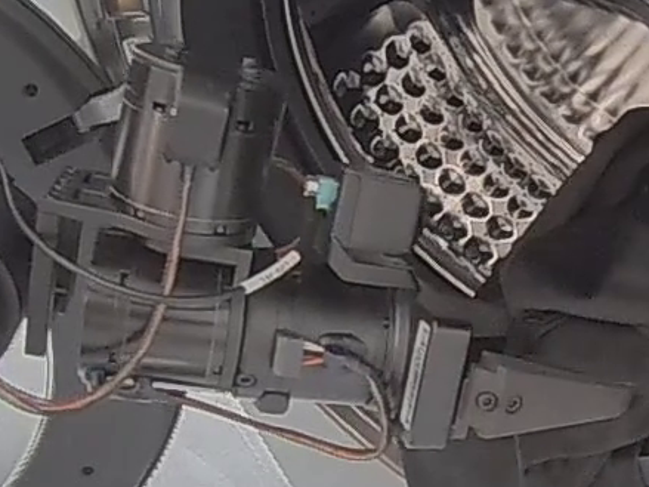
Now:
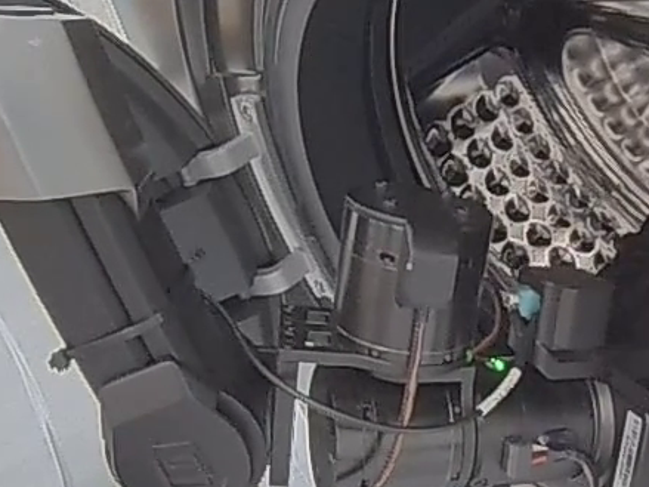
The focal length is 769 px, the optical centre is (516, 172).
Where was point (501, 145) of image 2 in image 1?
[413, 92]
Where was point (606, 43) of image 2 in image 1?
out of view
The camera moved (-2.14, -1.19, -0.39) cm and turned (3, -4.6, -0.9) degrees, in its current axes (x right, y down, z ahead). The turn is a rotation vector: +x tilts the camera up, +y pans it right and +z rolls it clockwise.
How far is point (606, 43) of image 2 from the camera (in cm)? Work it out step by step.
In image 1: out of view, so can't triangulate
Estimated depth ≈ 60.1 cm
